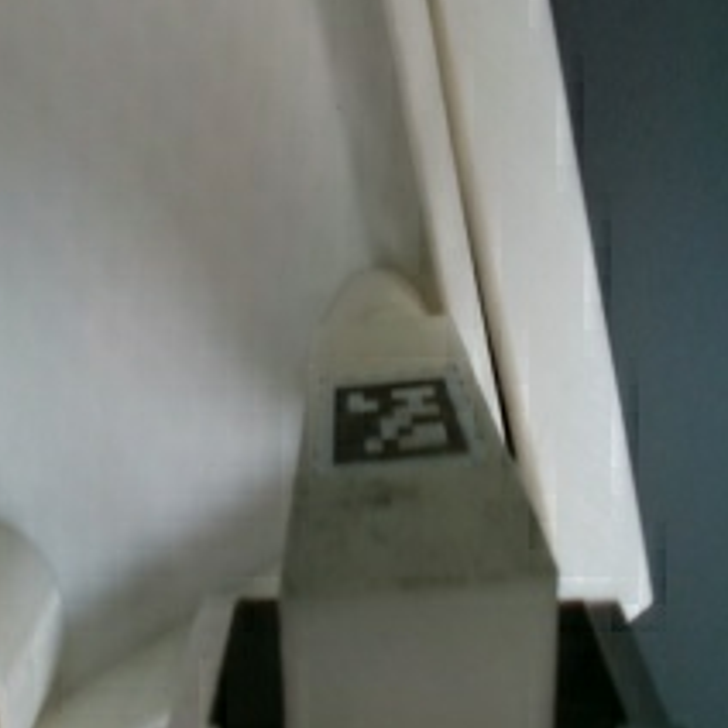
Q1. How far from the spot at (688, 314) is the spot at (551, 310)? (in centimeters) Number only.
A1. 5.7

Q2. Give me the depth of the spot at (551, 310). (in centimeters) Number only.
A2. 11.9

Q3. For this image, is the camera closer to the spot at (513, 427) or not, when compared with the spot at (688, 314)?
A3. yes

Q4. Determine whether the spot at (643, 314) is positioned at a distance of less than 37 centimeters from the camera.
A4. yes

